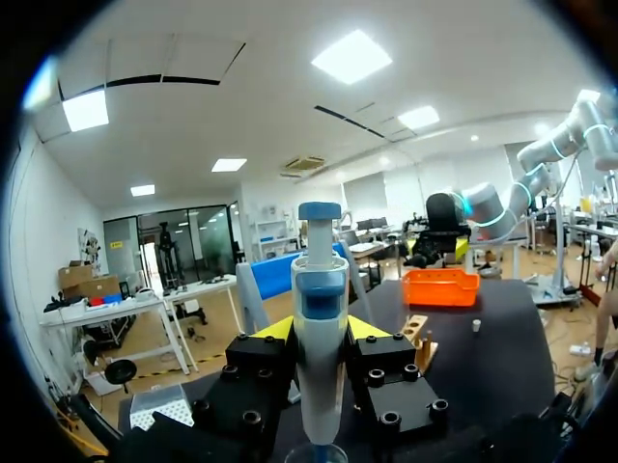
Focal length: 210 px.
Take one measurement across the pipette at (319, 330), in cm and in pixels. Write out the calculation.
Actual size ≈ 3.1 cm
Edge pixels: (294, 330), (347, 330)
Size in pixels = 347 − 294 = 53 px
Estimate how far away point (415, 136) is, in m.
3.29
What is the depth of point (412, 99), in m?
2.07
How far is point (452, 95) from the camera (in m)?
1.80
